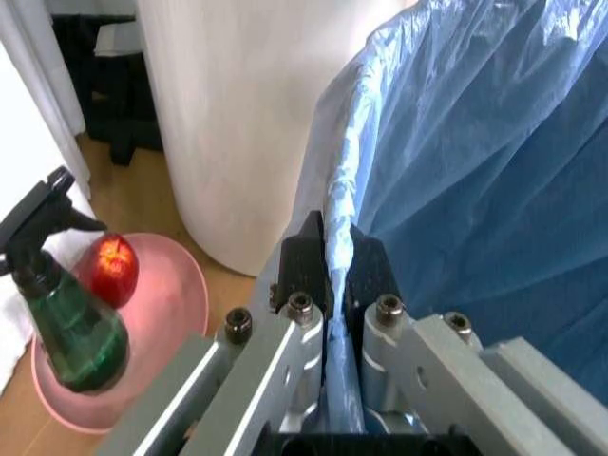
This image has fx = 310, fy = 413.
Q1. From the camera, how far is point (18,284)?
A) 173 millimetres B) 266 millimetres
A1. B

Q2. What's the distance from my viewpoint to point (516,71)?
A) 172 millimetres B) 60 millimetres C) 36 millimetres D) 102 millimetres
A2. A

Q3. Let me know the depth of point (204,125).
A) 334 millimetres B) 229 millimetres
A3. A

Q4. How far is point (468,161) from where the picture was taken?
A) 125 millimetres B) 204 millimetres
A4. B

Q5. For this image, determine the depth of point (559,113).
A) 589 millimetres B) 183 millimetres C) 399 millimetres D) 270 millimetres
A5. B

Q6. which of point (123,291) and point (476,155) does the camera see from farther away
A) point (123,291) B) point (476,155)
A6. A

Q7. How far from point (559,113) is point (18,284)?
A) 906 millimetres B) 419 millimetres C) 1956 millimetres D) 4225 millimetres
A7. B

